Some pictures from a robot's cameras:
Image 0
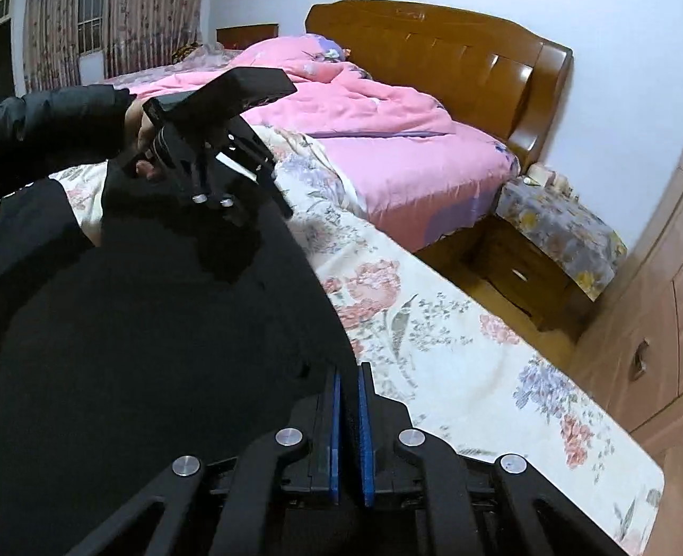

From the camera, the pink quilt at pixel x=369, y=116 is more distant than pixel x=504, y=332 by 742 millimeters.
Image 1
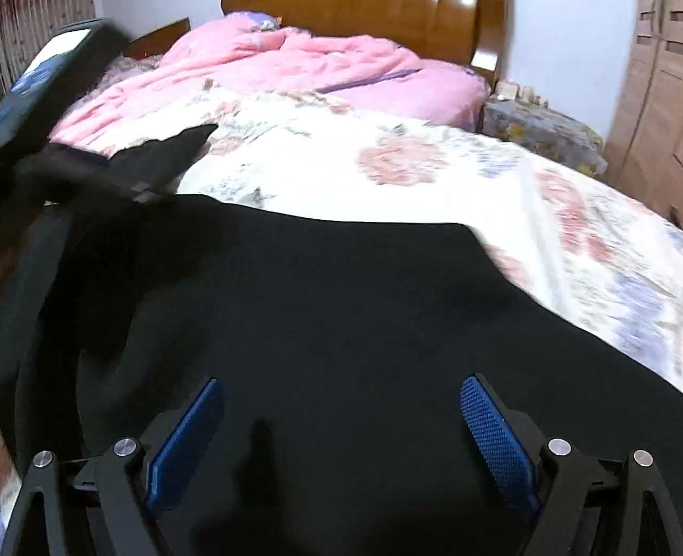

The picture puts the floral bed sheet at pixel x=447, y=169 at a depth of 288 millimeters.
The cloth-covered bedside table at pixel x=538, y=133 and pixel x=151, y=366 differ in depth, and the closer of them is pixel x=151, y=366.
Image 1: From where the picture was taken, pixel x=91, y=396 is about 125 millimeters away.
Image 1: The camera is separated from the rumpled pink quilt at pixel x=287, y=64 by 905 millimeters.
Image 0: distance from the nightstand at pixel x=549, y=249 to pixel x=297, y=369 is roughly 1199 millimeters
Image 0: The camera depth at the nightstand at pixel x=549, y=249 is 1070 millimeters.
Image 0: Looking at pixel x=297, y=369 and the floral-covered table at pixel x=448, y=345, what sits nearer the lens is pixel x=297, y=369.
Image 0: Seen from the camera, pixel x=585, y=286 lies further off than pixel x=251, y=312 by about 738 millimeters.
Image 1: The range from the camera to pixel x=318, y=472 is 114 millimeters.
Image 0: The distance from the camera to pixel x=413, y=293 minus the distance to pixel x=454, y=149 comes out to -720 millimeters.
